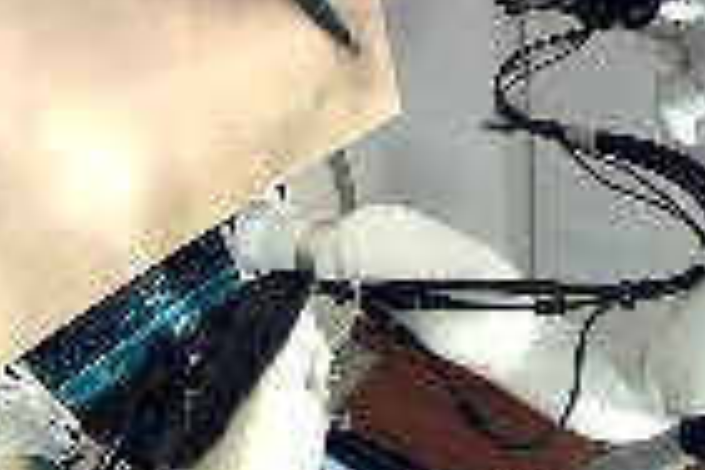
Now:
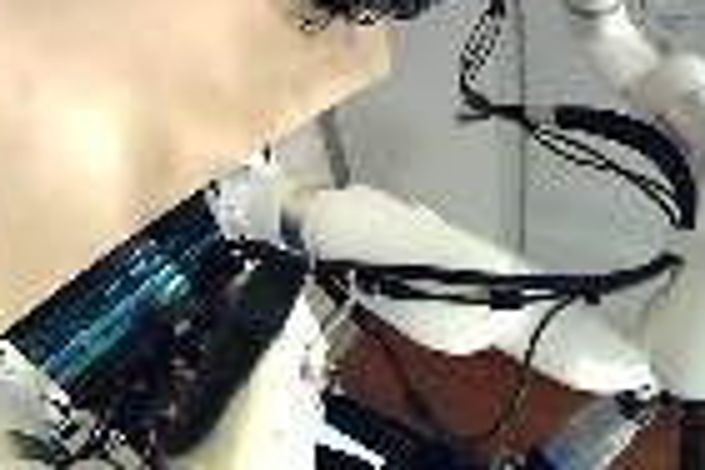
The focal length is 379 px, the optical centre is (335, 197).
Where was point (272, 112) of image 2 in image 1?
[284, 152]
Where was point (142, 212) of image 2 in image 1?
[159, 245]
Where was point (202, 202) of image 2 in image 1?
[218, 237]
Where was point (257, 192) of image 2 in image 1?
[272, 229]
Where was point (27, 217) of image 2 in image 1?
[47, 246]
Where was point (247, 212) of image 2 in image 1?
[261, 248]
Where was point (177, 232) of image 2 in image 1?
[192, 267]
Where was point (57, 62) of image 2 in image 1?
[81, 99]
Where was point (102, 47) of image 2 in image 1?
[123, 87]
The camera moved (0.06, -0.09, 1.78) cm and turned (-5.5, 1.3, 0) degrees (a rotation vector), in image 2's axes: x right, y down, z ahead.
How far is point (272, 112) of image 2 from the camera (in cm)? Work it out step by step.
Match in image 1: (284, 152)
Lens distortion: small
Corrected for the turn = (284, 152) rotated by (5.5, -1.3, 0) degrees = (274, 114)
Parallax in x = 274 - 272 = 2 px, too small to triangulate
Depth by eye: about 54.3 cm
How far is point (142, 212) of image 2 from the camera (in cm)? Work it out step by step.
Match in image 1: (159, 245)
Lens distortion: too large to triangulate
Depth by eye: about 41.8 cm
